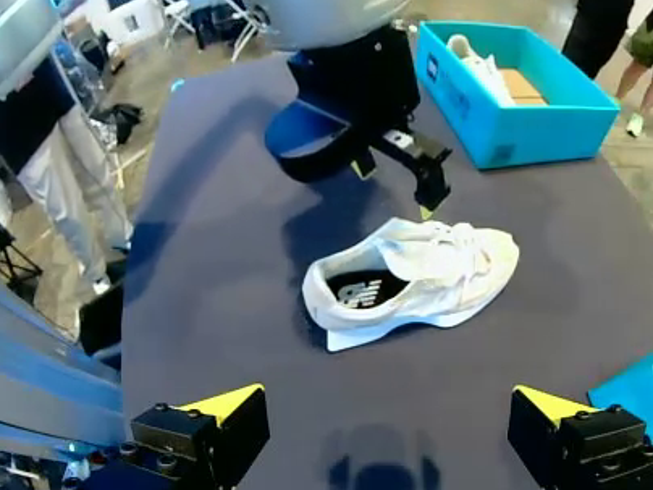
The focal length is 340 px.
1. Of the two, the point at column 168, row 39 and the point at column 231, row 382, which is closest to the camera?
the point at column 231, row 382
2. Along the viewing direction, how far away is the point at column 261, row 306?
The camera is 46.1 cm from the point at column 261, row 306.
3. Can you tell how far the point at column 222, row 316 is from the camera?
Somewhere near 46.2 cm.
4. Distance from camera to the point at column 477, row 311: does it exceed 80 cm? (yes/no)
no
5. Let me know the depth of the point at column 492, row 426.
Roughly 33.1 cm.
6. Is the separation between the point at column 152, row 80 and the camera under 400 cm? (yes/no)
yes
